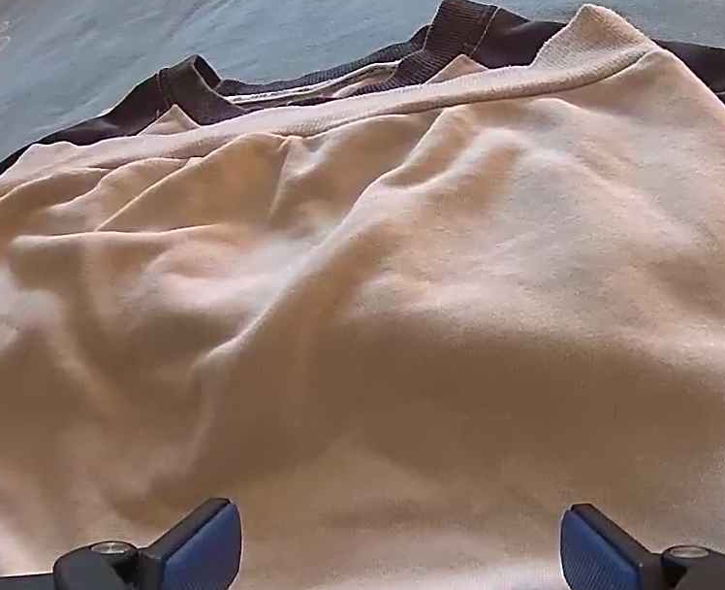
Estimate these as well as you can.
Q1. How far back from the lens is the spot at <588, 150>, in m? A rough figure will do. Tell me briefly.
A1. The camera is 0.23 m from the spot at <588, 150>.

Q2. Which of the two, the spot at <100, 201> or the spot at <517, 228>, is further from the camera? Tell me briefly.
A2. the spot at <100, 201>

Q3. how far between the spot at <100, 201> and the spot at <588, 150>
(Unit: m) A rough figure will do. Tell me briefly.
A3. Estimated: 0.19 m.

